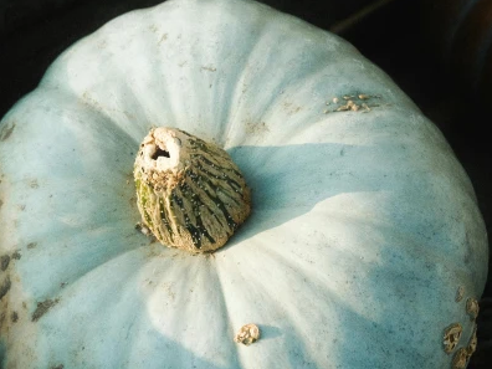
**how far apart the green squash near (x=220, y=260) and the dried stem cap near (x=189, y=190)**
1.8 inches or so.

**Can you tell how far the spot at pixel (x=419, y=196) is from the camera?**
Looks like 32.5 inches.

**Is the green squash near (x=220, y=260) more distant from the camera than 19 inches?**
yes

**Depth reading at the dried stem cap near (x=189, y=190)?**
31.1 inches, roughly.

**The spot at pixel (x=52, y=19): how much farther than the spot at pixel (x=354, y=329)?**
The spot at pixel (x=52, y=19) sits 7.9 inches further back.

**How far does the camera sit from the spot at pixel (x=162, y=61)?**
The depth is 34.0 inches.

